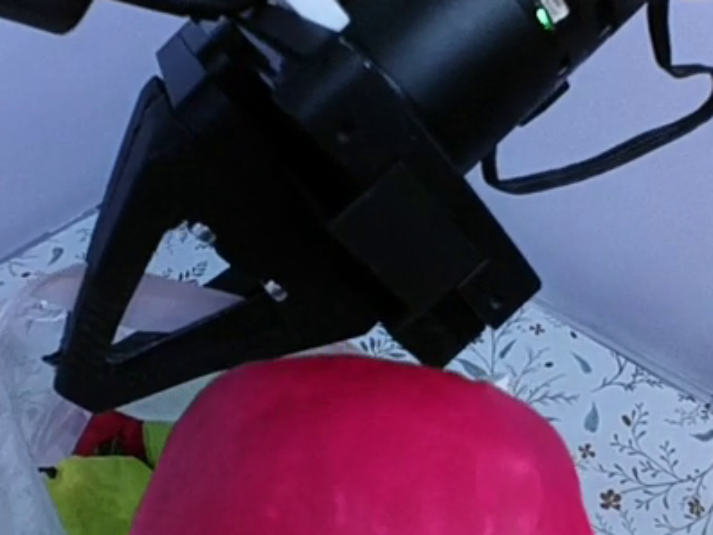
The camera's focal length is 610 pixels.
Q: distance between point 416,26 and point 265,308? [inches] They're about 2.7 in apart.
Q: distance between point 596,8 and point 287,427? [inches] They're about 4.0 in apart.
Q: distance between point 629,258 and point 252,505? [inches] They're about 22.0 in apart.
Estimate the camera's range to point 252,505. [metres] About 0.066 m from the camera.
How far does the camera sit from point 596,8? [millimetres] About 114 mm.
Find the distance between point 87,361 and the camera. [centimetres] The camera is 13.4 cm from point 87,361.
